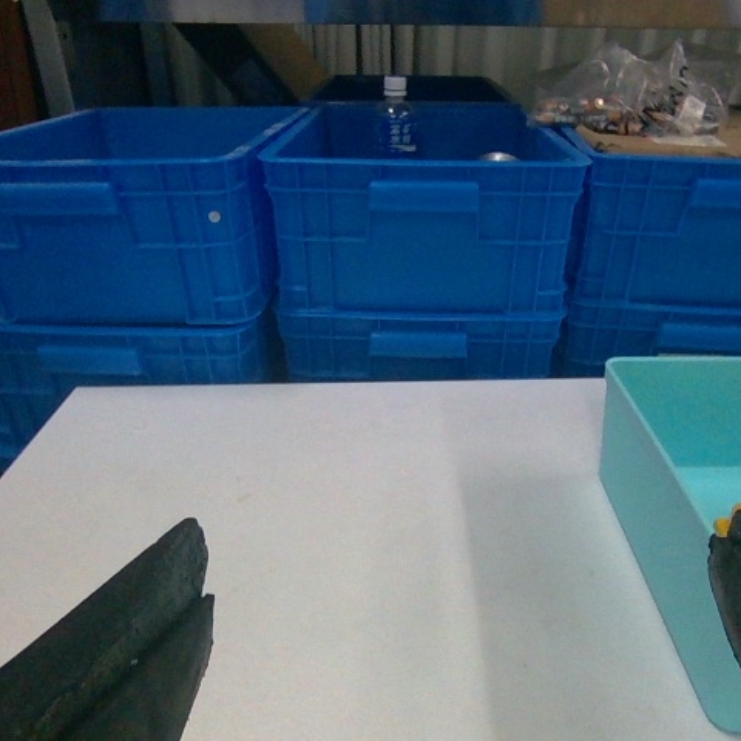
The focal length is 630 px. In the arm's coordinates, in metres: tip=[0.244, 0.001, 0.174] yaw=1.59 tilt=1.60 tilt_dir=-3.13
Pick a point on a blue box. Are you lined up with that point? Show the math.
Blue box: pixel (646, 508)
Going straight down, the gripper lands: below the picture
Error right in the picture ≈ 0.140 m
Error up in the picture ≈ 0.232 m
Picture right, in the arm's axes = (cos(yaw), sin(yaw)) = (cos(1.59), sin(1.59)) = (-0.019, 1.000)
Picture up, in the arm's axes = (-sin(yaw), cos(yaw)) = (-1.000, -0.019)
Move = error right × picture right + error up × picture up = 0.140 × (-0.019, 1.000) + 0.232 × (-1.000, -0.019) = (-0.235, 0.136) m
New position = tip + move = (0.244, 0.001) + (-0.235, 0.136) = (0.009, 0.137) m
Distance to move = √((-0.235)² + 0.136²) = 0.272 m
Lined up (within 0.02 m)? 0.272 ≥ 0.02, so no
